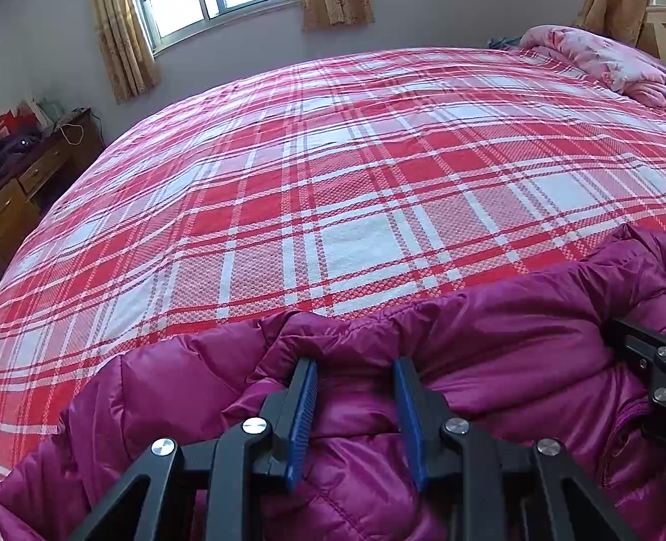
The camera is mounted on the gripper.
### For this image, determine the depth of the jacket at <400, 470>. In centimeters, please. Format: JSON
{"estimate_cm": 8.7}

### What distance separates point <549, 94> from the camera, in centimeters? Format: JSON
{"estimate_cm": 35.5}

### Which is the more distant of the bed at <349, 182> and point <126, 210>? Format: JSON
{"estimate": "point <126, 210>"}

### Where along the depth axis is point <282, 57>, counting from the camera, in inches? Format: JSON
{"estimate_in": 56.6}

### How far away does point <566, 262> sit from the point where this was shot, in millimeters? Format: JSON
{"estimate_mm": 134}

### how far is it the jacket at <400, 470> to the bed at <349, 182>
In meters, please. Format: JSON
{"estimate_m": 0.187}

